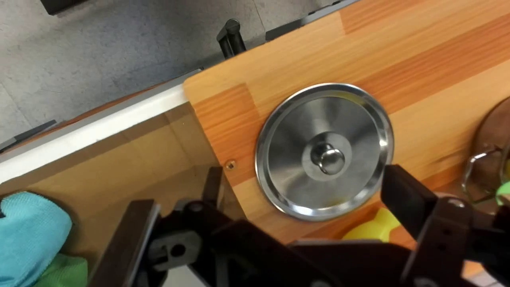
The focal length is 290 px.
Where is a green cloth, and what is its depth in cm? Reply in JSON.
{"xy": [66, 268], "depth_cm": 26.8}
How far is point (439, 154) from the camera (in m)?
0.23
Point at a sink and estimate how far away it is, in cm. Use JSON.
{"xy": [144, 159], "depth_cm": 28.2}
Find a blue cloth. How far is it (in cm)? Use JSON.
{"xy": [32, 230], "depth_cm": 25.0}
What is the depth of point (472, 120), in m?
0.22
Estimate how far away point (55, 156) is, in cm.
19.5
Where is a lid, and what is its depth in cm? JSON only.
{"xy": [294, 167], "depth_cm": 20.0}
